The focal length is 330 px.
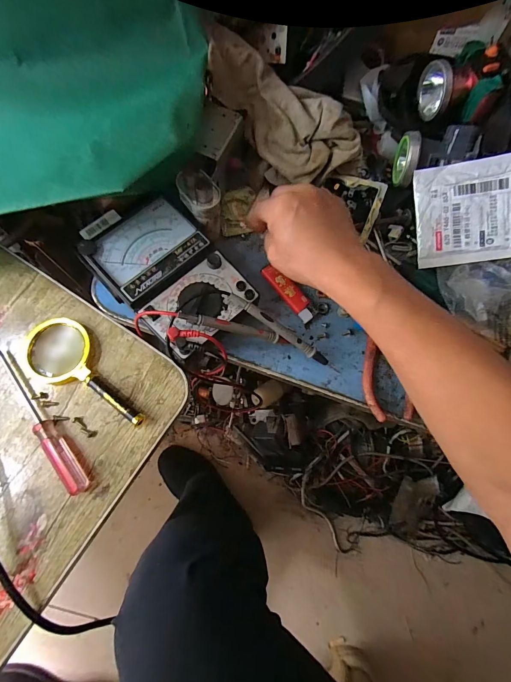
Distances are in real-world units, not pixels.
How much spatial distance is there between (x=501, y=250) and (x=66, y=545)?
530mm

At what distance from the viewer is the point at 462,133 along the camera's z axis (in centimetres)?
36.1

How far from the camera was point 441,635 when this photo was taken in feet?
2.342

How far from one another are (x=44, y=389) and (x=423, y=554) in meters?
0.842

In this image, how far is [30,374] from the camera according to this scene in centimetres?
34.6

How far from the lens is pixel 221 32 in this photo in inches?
14.33

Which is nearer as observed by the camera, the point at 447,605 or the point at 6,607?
the point at 6,607

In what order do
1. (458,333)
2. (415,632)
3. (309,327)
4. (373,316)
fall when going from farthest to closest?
(415,632) → (309,327) → (373,316) → (458,333)

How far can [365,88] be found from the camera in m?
0.391

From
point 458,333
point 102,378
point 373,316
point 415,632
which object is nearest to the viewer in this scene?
point 458,333

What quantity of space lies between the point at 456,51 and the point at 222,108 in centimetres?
27.5

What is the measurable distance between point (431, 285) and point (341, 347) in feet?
0.405

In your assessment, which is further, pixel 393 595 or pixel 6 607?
pixel 393 595

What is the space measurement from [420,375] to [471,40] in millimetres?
389

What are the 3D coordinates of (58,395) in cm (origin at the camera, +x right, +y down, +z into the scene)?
(-20.3, 5.6, 34.2)

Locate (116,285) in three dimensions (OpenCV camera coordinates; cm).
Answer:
(-14.1, -5.6, 33.7)

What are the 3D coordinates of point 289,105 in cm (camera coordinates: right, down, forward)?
(3.8, -26.4, 37.2)

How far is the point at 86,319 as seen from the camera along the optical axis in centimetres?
36.3

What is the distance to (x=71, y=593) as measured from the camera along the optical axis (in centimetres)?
67.7

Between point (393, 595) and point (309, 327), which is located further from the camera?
point (393, 595)

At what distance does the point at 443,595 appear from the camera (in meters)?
0.730

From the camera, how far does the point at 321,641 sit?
0.689m

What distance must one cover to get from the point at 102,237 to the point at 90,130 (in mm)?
98
